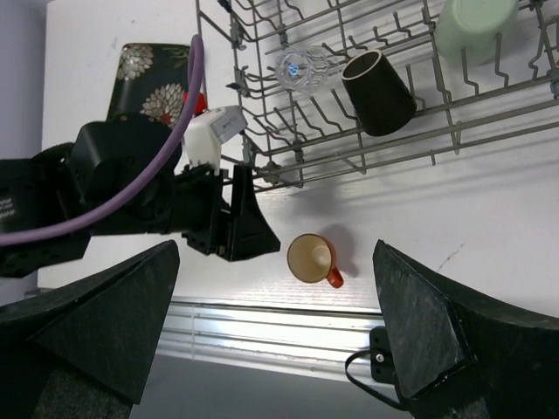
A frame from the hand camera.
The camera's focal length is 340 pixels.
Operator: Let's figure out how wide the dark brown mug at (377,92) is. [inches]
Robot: 2.3 inches, roughly.
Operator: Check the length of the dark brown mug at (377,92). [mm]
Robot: 94 millimeters end to end.
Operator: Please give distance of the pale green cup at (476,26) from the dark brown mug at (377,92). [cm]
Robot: Roughly 10.5 centimeters in a straight line.
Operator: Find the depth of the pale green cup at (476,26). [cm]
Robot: Somewhere near 31.8 centimeters.
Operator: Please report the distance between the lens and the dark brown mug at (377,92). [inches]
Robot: The dark brown mug at (377,92) sits about 14.5 inches away.
